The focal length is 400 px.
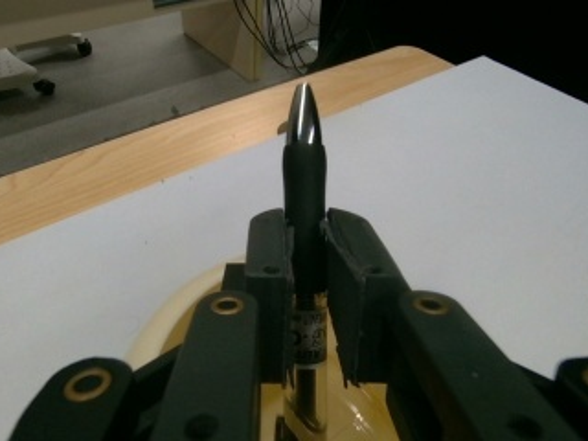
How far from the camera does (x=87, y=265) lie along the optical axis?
230mm

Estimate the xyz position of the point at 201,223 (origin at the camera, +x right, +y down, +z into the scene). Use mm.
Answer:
(-62, 2, 262)

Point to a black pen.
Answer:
(307, 195)

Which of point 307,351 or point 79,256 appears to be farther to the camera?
point 79,256

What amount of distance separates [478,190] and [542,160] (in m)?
0.078

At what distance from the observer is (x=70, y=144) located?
4.176 feet

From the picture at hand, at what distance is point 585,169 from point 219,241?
0.300 metres

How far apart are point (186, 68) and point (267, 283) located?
5.833ft

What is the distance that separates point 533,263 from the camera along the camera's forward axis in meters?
0.265

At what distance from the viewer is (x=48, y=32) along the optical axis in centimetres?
107.9

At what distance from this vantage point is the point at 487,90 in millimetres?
415

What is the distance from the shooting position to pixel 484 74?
439 millimetres

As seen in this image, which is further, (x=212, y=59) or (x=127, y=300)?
(x=212, y=59)

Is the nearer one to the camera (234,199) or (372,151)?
(234,199)

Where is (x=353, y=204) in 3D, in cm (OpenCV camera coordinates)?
(4.2, -1.1, 28.7)

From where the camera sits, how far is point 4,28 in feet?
3.311

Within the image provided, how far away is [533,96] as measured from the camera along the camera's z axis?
0.415 m

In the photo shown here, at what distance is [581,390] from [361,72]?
1.497 feet
